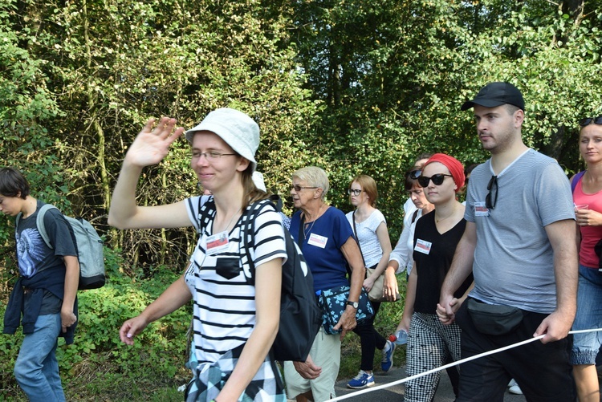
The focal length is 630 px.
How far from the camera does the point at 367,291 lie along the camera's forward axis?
5.77m

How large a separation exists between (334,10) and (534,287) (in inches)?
509

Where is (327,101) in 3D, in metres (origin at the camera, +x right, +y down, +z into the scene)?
(0.69, -2.64, 16.81)

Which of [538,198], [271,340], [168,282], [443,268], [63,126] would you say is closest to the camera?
[271,340]

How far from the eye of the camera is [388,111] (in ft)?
50.2

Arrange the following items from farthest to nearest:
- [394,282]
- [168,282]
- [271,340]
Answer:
1. [168,282]
2. [394,282]
3. [271,340]

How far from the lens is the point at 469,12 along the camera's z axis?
1517 centimetres

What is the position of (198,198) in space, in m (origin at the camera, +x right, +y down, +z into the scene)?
(-0.42, -0.01, 2.61)

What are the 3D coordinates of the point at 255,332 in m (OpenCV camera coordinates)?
(-0.15, 0.44, 2.13)

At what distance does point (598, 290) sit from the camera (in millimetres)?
4422

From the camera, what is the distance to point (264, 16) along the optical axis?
13.9 meters

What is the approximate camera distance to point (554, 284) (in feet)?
10.4

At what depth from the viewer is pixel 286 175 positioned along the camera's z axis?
12156 millimetres

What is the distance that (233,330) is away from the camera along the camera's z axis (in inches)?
88.7

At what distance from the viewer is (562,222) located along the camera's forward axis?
3.02 meters

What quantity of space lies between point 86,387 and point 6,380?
760 millimetres

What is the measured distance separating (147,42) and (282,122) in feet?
9.45

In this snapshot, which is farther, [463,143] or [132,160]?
[463,143]

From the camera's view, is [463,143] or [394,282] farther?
[463,143]

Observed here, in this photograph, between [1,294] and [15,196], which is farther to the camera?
[1,294]

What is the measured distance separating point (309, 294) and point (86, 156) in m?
9.68

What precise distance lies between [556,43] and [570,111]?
5.88ft

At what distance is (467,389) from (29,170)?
5.72 meters
